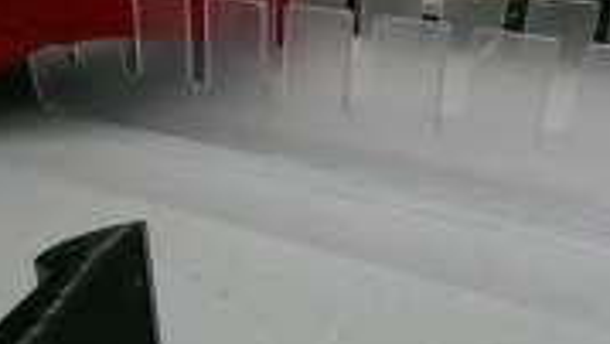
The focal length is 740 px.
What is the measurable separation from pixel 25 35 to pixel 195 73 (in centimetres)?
8.7

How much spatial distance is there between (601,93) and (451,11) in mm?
99

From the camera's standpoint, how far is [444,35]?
9.99 inches

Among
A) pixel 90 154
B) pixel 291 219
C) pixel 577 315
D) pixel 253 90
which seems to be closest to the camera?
pixel 577 315

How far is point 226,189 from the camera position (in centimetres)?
29.7

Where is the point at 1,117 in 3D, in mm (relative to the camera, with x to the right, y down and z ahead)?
(-148, -26, 383)

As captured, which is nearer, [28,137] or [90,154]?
[90,154]

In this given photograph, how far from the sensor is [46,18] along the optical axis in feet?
1.156

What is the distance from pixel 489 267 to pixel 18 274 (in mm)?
153

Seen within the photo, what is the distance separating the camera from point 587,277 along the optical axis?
22.7 cm

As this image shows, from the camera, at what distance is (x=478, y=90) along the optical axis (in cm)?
25.5

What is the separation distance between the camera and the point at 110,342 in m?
0.089

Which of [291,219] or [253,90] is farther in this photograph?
[253,90]

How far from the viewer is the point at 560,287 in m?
0.222

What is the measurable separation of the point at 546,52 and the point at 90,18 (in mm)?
208

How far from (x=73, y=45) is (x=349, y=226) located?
0.567 ft

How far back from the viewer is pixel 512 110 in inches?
9.87

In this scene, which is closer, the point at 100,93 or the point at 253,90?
the point at 253,90

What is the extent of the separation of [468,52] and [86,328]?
0.196 m

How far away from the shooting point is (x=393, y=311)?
0.709 ft

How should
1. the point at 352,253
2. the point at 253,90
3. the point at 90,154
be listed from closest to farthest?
the point at 352,253 → the point at 253,90 → the point at 90,154

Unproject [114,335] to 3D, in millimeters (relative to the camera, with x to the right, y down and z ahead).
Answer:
(-23, 20, 90)

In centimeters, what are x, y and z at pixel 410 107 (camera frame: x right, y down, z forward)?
(4.0, -2.3, 27.3)
